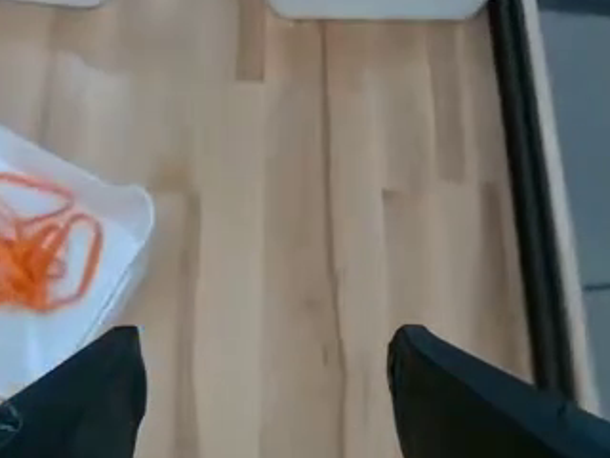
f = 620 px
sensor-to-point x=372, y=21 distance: 52.3 centimeters.
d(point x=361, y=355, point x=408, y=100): 20.5 centimeters.
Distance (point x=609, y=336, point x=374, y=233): 113.4 centimeters.
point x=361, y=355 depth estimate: 42.5 centimeters.
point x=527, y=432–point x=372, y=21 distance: 49.0 centimeters.
